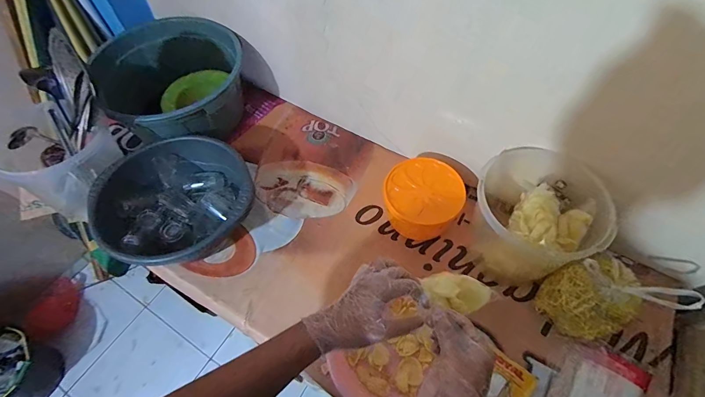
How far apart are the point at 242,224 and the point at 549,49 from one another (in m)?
0.794

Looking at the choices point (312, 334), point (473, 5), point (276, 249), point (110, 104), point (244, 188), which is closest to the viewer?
point (312, 334)

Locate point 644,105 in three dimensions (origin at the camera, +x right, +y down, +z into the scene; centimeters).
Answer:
(51.4, -16.4, 61.9)

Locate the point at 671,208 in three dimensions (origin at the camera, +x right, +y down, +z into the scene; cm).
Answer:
(64.3, 2.1, 70.8)

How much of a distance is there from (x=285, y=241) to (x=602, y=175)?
2.411 feet

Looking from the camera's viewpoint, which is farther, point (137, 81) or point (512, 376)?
point (137, 81)

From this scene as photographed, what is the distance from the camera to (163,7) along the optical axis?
109.0cm

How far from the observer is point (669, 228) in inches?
28.91

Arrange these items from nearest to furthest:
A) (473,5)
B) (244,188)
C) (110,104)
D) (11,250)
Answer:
(473,5)
(244,188)
(110,104)
(11,250)

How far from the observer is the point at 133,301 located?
61.99 inches

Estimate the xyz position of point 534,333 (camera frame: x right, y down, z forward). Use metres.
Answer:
(0.401, 0.297, 0.775)

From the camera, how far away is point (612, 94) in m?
0.641

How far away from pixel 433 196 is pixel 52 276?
5.481 feet

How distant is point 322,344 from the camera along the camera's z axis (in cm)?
45.3

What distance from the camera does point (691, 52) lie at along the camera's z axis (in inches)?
21.52

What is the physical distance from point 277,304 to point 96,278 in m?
1.263

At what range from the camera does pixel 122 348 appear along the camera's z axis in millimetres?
1482

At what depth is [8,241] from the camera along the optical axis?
1365 mm

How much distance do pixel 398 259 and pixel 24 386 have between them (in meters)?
1.508

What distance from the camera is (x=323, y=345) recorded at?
453 millimetres

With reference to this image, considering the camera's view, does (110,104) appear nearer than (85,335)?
Yes

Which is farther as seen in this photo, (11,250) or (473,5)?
(11,250)

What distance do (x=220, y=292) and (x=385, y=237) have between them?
424 mm
